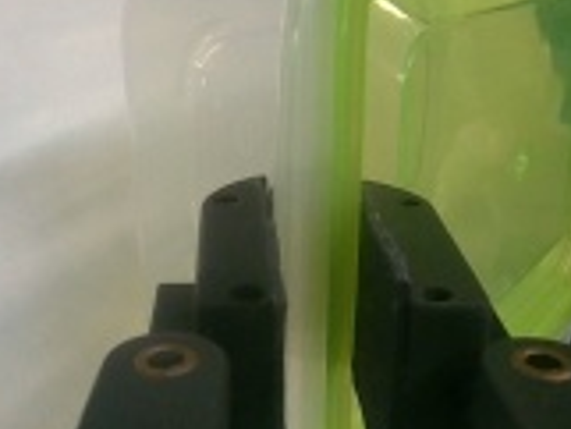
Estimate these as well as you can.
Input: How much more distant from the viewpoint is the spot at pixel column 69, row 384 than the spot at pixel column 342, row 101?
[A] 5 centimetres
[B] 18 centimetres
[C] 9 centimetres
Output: A
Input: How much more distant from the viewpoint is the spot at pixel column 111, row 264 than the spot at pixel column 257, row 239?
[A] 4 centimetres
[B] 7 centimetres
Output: B
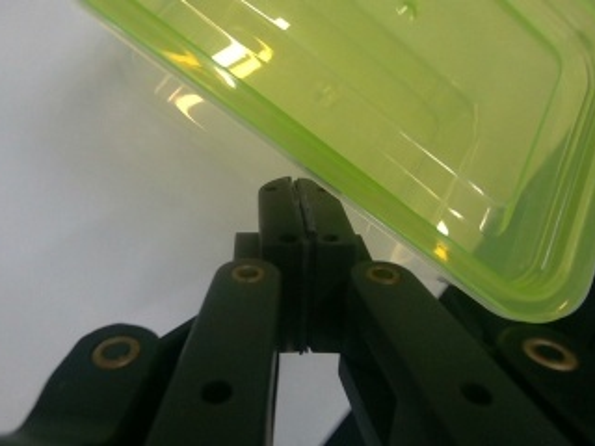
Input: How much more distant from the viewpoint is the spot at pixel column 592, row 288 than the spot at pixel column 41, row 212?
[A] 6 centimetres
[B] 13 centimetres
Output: B
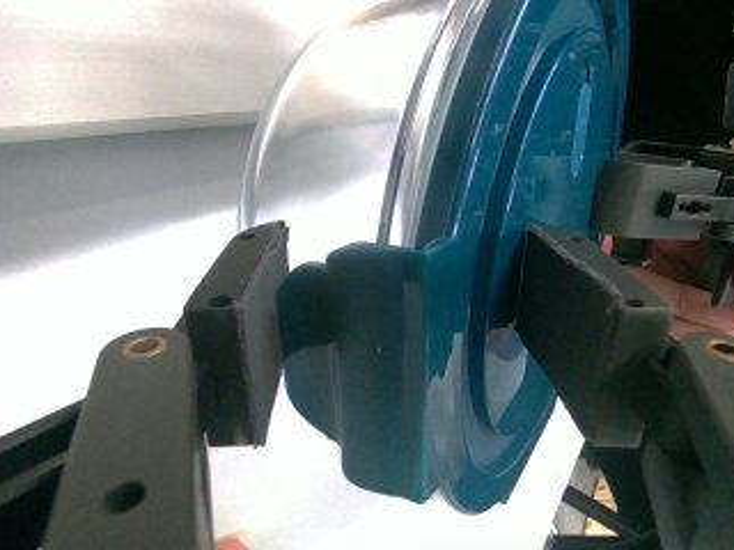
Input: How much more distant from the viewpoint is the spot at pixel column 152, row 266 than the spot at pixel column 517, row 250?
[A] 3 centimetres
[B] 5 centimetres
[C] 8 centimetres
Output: C
